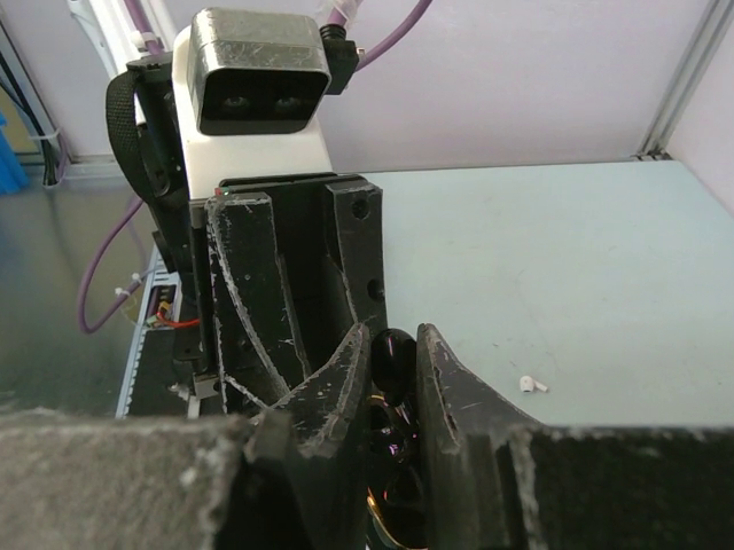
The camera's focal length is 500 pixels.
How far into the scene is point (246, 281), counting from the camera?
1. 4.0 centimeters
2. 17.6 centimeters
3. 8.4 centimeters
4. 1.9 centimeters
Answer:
2.
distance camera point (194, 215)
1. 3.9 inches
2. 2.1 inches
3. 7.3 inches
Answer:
3.
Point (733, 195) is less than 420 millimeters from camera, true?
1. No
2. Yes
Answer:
1.
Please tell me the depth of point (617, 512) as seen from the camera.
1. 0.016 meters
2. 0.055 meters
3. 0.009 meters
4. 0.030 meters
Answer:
4.
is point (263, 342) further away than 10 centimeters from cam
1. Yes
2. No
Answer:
1.
